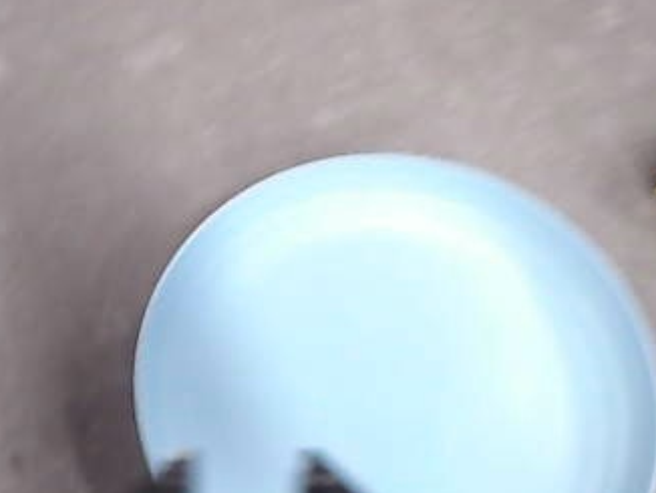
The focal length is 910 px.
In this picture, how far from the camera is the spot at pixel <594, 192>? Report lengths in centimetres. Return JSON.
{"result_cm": 44.0}

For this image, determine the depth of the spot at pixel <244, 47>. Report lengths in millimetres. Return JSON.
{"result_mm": 468}

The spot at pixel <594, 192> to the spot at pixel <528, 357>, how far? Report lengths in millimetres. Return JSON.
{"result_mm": 98}

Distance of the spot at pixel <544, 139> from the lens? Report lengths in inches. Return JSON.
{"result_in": 17.9}

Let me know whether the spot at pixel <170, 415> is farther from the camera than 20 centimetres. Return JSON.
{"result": true}

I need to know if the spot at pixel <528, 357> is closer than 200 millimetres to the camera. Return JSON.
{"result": false}

